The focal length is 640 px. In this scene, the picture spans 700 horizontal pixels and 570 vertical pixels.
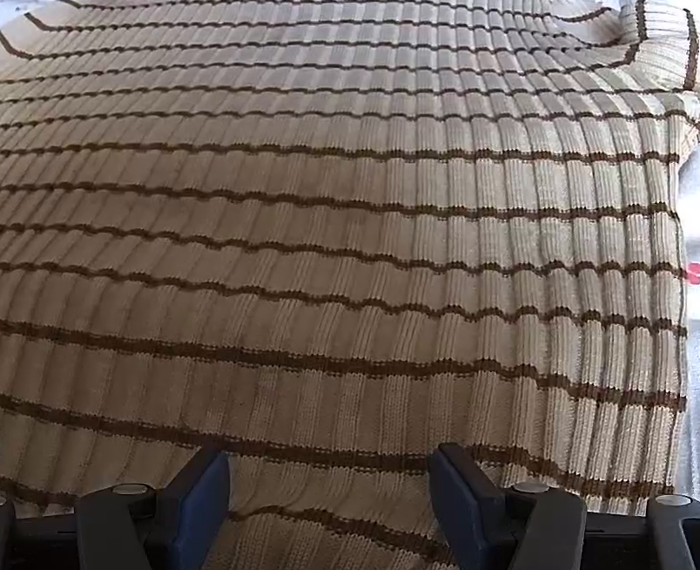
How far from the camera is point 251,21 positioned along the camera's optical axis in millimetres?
364

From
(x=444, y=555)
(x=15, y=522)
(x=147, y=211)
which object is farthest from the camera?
(x=147, y=211)

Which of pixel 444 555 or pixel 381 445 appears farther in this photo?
pixel 381 445

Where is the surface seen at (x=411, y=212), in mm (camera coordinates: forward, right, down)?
(238, 23, -27)

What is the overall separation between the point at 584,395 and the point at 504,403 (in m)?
0.024

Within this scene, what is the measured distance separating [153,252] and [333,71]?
0.141 m

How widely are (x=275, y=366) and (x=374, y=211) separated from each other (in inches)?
2.99

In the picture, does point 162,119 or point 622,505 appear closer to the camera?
point 622,505

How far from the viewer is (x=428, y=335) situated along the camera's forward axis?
19.4cm

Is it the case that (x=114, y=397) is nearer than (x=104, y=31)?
Yes

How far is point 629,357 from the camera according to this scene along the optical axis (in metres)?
0.183

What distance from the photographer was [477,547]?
9.2cm

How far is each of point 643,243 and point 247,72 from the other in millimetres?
208

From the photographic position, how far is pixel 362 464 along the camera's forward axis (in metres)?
0.171

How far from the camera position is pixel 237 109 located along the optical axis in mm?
289

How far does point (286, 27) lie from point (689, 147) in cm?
23.0

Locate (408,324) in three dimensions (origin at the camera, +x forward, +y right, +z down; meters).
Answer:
(0.198, 0.018, 0.012)

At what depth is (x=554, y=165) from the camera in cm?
24.0

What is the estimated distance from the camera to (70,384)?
0.194m

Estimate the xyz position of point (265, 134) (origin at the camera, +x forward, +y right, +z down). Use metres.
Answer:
(0.269, -0.035, -0.064)

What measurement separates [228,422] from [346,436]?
0.035 m

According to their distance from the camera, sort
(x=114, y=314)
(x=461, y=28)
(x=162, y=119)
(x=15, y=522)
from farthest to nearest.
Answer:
(x=461, y=28) > (x=162, y=119) > (x=114, y=314) > (x=15, y=522)

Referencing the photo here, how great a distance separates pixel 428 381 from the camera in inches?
7.26
